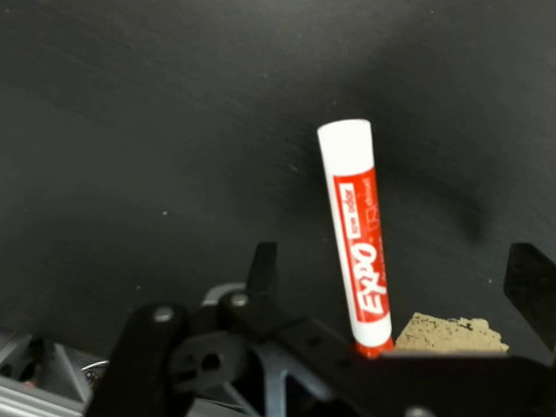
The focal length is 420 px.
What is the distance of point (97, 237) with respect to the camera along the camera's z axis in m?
0.184

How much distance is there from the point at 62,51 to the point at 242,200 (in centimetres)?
8.3

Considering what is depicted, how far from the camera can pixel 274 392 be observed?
0.322 feet

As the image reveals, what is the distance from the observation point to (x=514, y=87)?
6.10 inches

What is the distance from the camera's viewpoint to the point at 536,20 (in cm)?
14.6

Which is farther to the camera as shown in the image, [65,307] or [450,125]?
[65,307]

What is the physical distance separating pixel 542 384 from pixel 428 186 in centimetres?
10.7

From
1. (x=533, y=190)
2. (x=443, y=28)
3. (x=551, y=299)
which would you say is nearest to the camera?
(x=551, y=299)

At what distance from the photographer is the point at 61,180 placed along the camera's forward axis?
17.5 cm

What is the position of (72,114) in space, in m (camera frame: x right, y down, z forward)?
(-0.076, -0.035, 0.165)

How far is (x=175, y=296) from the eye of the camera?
0.194m

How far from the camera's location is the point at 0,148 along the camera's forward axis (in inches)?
6.76

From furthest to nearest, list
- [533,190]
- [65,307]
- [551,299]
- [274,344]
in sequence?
1. [65,307]
2. [533,190]
3. [551,299]
4. [274,344]

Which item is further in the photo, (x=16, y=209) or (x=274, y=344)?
(x=16, y=209)

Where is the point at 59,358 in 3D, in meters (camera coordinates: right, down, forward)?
(-0.103, 0.071, 0.210)

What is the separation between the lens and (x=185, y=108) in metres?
0.162

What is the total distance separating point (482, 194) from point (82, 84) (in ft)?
0.530

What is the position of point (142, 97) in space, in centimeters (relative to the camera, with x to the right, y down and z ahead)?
(-5.0, -4.1, 16.2)

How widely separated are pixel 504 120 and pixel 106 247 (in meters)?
0.170

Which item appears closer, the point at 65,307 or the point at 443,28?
the point at 443,28

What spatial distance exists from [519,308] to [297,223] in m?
0.089

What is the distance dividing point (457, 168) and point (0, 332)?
216mm

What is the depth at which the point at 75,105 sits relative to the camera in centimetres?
16.4
